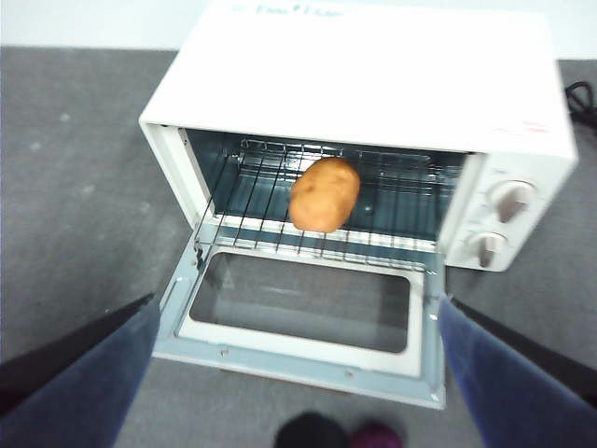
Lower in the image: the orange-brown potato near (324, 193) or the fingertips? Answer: In the image, the fingertips appear lower than the orange-brown potato near (324, 193).
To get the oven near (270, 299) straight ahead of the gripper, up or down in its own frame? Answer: To aim directly at the oven near (270, 299), the end effector must shift, in its own frame, down.
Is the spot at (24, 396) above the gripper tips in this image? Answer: No.
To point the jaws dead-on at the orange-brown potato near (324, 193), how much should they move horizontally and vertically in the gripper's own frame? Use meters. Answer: The sideways and vertical offset from the gripper's axis to the orange-brown potato near (324, 193) is 0.018 meters to the right and 0.046 meters down.
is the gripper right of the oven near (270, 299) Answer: Yes
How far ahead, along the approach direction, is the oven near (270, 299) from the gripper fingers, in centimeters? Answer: 30.0 centimeters.
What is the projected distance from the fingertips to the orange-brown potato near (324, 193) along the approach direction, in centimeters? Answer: Approximately 26.6 centimeters.
